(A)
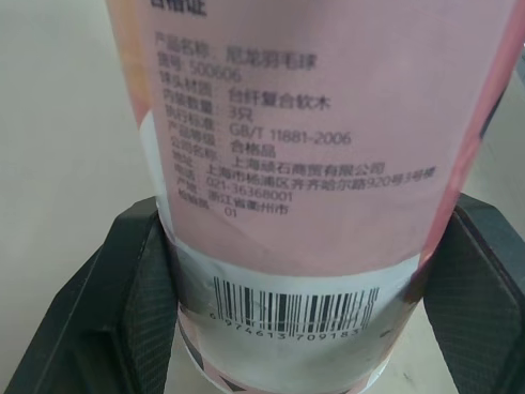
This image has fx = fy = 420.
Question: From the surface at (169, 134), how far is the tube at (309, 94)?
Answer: 2.0 cm

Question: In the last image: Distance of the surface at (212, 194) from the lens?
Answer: 5.8 cm

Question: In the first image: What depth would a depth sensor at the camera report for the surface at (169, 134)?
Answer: 5.7 cm

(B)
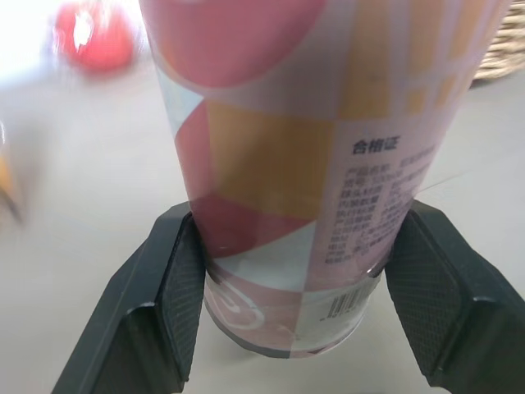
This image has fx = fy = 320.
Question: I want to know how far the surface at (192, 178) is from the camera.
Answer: 6.2 cm

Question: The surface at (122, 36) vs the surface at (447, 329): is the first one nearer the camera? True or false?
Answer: False

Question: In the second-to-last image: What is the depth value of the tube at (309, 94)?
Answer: 5.0 cm

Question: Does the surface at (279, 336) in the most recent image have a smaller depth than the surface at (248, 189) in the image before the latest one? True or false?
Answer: False

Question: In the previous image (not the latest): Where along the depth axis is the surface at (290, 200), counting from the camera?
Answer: 5.5 cm

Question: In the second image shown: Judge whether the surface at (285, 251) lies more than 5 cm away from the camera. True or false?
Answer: True

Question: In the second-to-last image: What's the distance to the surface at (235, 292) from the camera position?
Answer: 6.5 cm

